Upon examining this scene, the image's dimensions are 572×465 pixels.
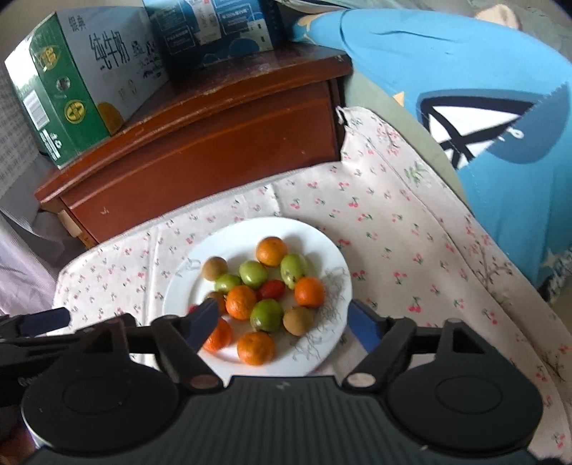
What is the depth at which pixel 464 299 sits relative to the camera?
0.677ft

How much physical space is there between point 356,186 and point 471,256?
7.77 inches

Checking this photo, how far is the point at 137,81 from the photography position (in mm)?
334

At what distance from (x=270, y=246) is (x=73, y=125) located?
297 millimetres

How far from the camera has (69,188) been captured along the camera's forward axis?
11.29 inches

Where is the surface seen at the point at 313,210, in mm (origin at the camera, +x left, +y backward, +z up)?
(-41, -341, 39)

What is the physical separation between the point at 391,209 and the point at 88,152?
0.40 meters

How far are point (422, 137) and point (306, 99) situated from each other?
0.17 meters

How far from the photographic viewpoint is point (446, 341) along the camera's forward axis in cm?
6.8

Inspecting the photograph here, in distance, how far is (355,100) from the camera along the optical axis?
0.31 metres

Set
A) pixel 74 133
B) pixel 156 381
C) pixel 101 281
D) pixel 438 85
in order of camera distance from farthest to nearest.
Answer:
pixel 101 281, pixel 74 133, pixel 438 85, pixel 156 381

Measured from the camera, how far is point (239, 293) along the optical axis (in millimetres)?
248

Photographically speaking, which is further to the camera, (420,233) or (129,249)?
(129,249)

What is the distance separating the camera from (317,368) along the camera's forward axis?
0.706 ft

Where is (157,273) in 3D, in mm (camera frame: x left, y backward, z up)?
(171, -334, -45)

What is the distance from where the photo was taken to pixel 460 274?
0.20 meters

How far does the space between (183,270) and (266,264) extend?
0.11m

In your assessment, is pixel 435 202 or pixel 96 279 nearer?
pixel 435 202

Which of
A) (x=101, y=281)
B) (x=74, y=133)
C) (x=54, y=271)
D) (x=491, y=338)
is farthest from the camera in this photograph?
(x=54, y=271)

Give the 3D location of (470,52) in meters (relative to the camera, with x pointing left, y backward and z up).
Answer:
(-0.124, -0.107, 0.124)

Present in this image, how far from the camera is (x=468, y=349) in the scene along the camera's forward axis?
68 millimetres

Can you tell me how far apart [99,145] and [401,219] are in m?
0.39

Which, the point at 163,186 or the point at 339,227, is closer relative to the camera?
the point at 339,227
